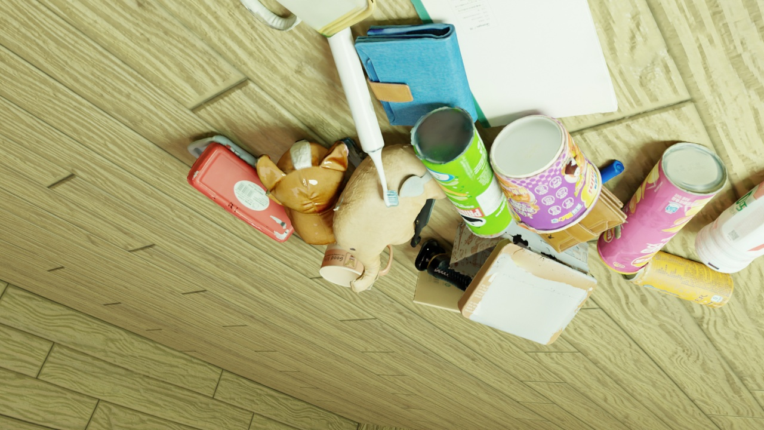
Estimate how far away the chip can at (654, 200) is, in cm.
67.6
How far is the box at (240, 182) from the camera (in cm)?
86.8
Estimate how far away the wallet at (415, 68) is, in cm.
58.2
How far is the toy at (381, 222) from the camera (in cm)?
73.5
